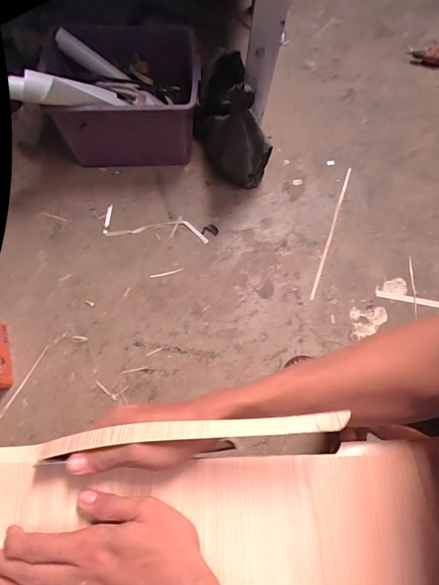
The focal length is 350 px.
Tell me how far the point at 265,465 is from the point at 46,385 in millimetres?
1058

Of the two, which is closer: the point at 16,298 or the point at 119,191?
the point at 16,298

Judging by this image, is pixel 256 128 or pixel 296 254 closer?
pixel 256 128

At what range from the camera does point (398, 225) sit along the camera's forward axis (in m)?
1.377

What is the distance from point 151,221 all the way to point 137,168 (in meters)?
0.211

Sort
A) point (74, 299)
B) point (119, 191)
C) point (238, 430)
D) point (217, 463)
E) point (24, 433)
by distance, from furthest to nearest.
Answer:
point (119, 191), point (74, 299), point (24, 433), point (217, 463), point (238, 430)

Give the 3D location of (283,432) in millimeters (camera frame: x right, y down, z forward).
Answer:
(50, 109, 274)

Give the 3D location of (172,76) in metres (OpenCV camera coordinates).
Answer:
(-0.170, -0.785, 1.279)

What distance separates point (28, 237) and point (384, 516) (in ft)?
4.468

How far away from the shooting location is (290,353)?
1210 mm

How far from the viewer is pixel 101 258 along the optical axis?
1.276 meters

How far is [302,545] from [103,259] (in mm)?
1148

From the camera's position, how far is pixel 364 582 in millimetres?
287

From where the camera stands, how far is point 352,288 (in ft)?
4.225

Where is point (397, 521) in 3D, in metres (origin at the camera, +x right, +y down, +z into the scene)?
(0.152, 0.196, 0.301)

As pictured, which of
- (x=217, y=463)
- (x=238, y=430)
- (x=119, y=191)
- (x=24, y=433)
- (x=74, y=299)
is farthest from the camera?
(x=119, y=191)

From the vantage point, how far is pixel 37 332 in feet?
3.917

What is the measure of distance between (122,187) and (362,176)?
3.153 ft

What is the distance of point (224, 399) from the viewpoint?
305 millimetres

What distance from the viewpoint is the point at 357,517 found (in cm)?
30.0

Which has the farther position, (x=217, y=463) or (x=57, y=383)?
(x=57, y=383)

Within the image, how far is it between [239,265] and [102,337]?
21.66 inches

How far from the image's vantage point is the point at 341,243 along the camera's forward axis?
4.411ft
